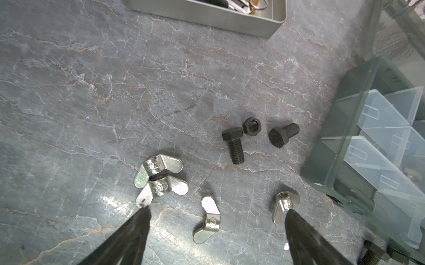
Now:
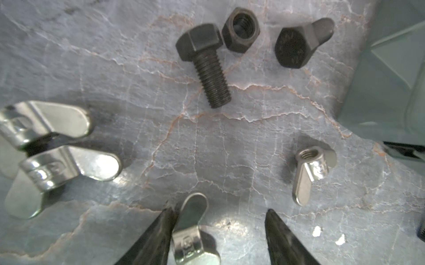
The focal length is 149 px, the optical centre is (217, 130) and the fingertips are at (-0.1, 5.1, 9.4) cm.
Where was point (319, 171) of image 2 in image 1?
[287, 205]
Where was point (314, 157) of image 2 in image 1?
[285, 197]
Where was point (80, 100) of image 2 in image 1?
[172, 152]
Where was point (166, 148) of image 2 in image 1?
[207, 181]
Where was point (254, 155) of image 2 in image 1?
[252, 191]
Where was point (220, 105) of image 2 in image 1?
[238, 163]
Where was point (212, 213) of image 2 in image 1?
[226, 222]
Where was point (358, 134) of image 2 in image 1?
[313, 187]
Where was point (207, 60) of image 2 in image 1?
[236, 143]
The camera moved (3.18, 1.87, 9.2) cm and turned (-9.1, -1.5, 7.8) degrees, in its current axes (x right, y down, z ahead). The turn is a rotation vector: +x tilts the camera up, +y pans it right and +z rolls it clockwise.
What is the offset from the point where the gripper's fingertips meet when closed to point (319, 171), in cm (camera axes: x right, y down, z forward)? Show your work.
Same point in image 1: (287, 205)
Lens distortion: small
With the camera's turn undone = (287, 205) rotated by (9.1, 1.5, -7.8) degrees = (295, 168)
Shift in x = 295 − 319 = -24 px
Pixels from centre = 295 − 217 = 78 px
Depth = (focal length × move right − pixels from centre × move ahead) / shift = (149 × 3.18 − 78 × 9.2) / (-24) = (473.82 − 717.6) / (-24) = -243.78 / (-24) = 10.2 cm
Right of the camera ≈ 7.0 cm
Down from the camera ≈ 2.6 cm
From the fingertips = (right, down, depth) − fingertips = (7.0, 2.6, 10.2) − (-0.1, 5.1, 9.4) = (7.1, -2.5, 0.8) cm
Between the fingers? no
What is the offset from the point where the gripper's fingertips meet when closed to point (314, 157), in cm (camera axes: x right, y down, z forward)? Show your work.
Same point in image 1: (285, 197)
Lens distortion: small
With the camera's turn undone = (285, 197) rotated by (9.1, 1.5, -7.8) degrees = (293, 161)
Shift in x = 293 − 314 = -21 px
Pixels from centre = 293 − 217 = 76 px
Depth = (focal length × move right − pixels from centre × move ahead) / shift = (149 × 3.18 − 76 × 9.2) / (-21) = (473.82 − 699.2) / (-21) = -225.38 / (-21) = 10.7 cm
Right of the camera = (x − centre x) × depth / focal length = (314 − 217) × 10.7 / 149 = 7.0 cm
Down from the camera = (y − centre y) × depth / focal length = (157 − 130) × 10.7 / 149 = 1.9 cm
From the fingertips = (right, down, depth) − fingertips = (7.0, 1.9, 10.7) − (-0.1, 5.1, 9.4) = (7.1, -3.2, 1.3) cm
Between the fingers? no
